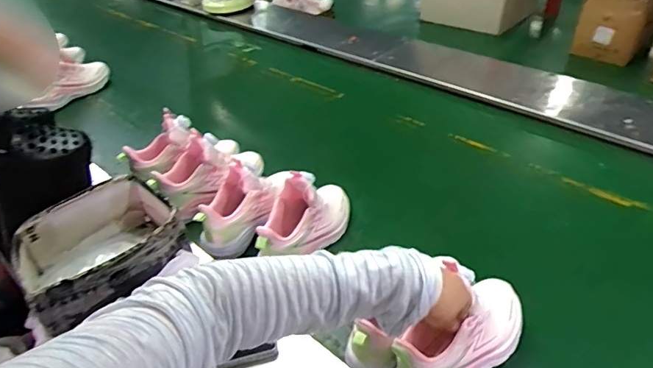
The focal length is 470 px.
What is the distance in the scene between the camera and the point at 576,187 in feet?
3.044

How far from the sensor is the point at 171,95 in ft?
4.289

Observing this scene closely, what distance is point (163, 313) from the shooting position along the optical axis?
35.5cm

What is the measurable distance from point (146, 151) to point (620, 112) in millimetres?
1046

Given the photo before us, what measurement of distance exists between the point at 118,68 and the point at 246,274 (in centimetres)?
123.3

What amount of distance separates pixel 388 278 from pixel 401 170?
54.3cm

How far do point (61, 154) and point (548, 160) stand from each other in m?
0.920

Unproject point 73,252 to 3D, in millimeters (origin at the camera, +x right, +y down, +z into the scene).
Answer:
(-393, 107, 723)

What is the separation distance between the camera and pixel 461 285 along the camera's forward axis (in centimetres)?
52.3

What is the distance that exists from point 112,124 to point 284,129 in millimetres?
473

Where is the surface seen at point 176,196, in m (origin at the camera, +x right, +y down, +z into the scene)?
(-0.269, 0.023, 0.839)

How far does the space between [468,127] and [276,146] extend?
560 mm

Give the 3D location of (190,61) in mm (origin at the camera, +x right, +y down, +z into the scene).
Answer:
(-428, -386, 1468)

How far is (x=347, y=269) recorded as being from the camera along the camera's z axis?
0.443 metres

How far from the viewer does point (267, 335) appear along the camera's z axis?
1.412 ft

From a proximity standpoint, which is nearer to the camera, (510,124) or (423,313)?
(423,313)

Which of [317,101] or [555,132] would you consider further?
[317,101]

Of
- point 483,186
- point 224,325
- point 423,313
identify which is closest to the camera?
point 224,325

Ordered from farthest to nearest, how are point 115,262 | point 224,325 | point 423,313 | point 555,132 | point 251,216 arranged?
point 555,132 > point 251,216 > point 115,262 > point 423,313 > point 224,325

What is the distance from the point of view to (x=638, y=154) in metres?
0.973

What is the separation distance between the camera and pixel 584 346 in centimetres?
62.9

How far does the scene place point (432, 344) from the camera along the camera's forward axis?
0.586 m

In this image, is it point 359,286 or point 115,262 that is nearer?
point 359,286
